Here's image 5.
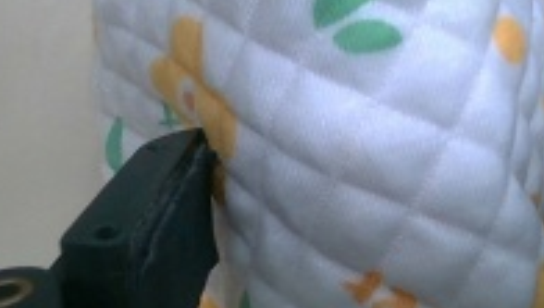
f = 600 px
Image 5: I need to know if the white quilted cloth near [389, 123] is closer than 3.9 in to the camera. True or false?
true
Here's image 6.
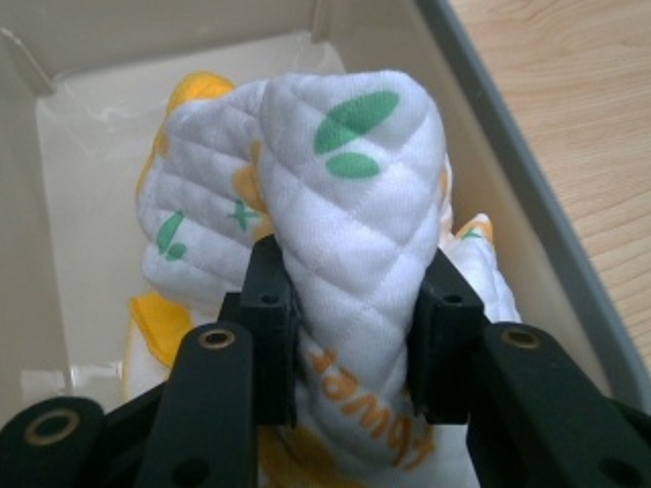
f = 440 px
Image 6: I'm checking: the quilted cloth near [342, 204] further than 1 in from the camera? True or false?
true
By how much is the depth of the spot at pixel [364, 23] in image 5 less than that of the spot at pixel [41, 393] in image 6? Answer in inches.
3.4 in
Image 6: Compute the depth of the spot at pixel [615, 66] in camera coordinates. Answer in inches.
11.6 in
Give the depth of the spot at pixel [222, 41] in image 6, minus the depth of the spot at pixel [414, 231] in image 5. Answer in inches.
6.9 in
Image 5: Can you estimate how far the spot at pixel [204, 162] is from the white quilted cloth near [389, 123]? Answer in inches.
1.1 in
